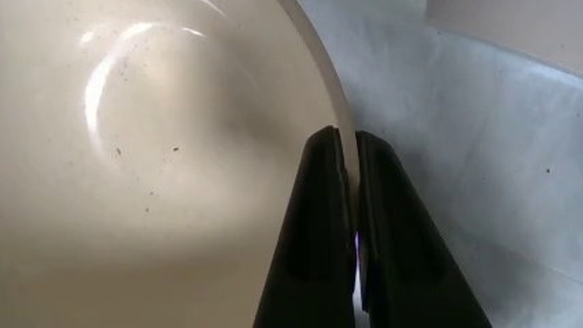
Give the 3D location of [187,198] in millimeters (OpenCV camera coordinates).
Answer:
(-43, 14, 188)

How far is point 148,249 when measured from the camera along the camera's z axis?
0.187 metres

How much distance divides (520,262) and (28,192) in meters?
0.644

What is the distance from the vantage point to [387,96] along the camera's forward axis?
0.685 metres

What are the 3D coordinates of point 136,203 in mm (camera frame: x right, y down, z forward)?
(-64, 16, 192)

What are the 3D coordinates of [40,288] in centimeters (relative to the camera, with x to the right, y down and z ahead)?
(-9.3, 4.6, 17.2)

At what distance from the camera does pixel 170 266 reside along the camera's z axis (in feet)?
0.601

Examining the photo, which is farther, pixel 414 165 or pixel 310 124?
pixel 414 165

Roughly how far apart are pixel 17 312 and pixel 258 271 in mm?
86

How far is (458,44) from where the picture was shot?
66.1cm

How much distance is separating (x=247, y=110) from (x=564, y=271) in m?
0.630

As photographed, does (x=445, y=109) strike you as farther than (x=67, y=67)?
Yes

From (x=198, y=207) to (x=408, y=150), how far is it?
21.19 inches

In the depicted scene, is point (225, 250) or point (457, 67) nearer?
point (225, 250)

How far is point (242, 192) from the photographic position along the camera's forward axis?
180 mm

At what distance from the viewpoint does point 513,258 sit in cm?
64.0

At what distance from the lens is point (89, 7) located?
167 mm

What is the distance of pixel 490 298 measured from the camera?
0.649 m

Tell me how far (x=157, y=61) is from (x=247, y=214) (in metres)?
0.071

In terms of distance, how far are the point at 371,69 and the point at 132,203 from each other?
0.559m

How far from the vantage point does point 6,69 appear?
171mm
